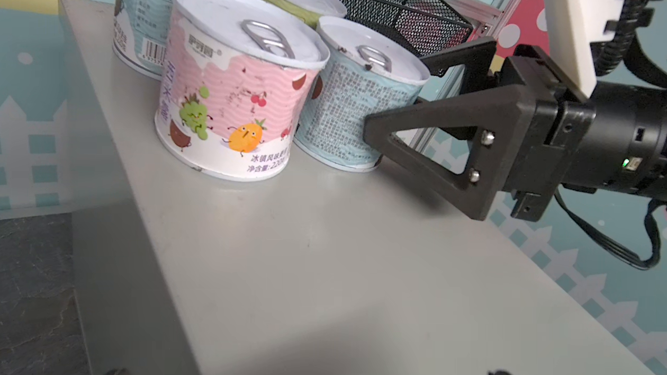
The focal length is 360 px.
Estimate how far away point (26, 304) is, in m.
0.429
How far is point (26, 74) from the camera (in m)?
0.442
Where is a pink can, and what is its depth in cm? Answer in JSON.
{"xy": [231, 103], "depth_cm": 15.2}
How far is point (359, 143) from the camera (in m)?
0.218
